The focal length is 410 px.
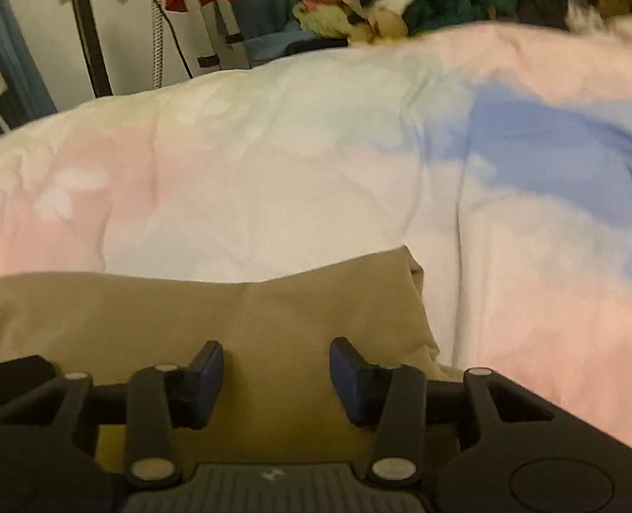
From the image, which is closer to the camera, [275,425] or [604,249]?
[275,425]

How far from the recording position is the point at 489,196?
0.22 meters

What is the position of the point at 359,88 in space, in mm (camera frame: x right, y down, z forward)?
(39, -144, 331)

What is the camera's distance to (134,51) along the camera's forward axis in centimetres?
133.4

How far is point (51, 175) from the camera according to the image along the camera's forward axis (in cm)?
31.9

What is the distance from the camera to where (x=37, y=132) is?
1.346 ft

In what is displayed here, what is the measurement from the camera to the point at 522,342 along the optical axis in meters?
0.16

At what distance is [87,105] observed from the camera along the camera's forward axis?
43.9 centimetres

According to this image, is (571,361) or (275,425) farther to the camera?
(571,361)

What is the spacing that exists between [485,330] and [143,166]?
0.923 feet

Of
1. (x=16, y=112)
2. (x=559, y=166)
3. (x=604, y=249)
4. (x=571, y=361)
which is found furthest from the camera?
(x=16, y=112)

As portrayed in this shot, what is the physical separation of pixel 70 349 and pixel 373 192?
0.18m

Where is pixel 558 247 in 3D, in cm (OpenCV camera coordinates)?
(12.7, -0.4, 18.8)

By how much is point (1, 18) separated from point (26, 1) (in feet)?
0.41

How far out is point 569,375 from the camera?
143mm

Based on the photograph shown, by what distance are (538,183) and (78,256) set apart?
0.29 m

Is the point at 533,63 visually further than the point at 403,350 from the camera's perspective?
Yes

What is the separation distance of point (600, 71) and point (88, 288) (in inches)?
17.75

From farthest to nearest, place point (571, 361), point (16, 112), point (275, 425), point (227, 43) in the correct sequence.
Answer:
point (16, 112)
point (227, 43)
point (571, 361)
point (275, 425)

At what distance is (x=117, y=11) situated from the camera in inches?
47.63

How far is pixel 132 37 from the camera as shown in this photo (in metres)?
1.29

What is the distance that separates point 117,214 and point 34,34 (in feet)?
5.40

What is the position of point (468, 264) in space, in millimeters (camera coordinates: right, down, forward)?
(75, 4, 192)
